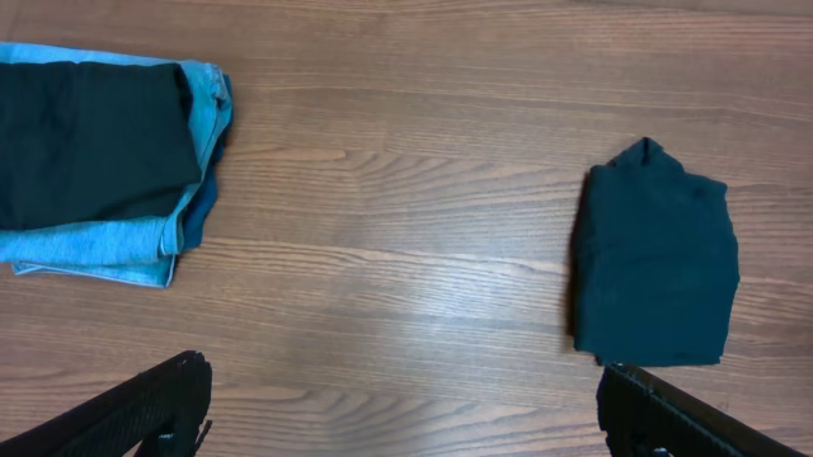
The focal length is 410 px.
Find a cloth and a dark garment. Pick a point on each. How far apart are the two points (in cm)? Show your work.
Cloth: pixel (80, 248), depth ≈ 42.1 cm
Dark garment: pixel (99, 163), depth ≈ 39.5 cm
Offset across the image ≈ 9.2 cm
Depth offset = 42.1 - 39.5 = 2.6 cm
Total distance = √(offset across the image² + depth offset²) = √(9.2² + 2.6²) = 9.6 cm
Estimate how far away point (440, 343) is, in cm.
46.6
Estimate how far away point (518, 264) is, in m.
0.488
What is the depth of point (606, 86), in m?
0.544
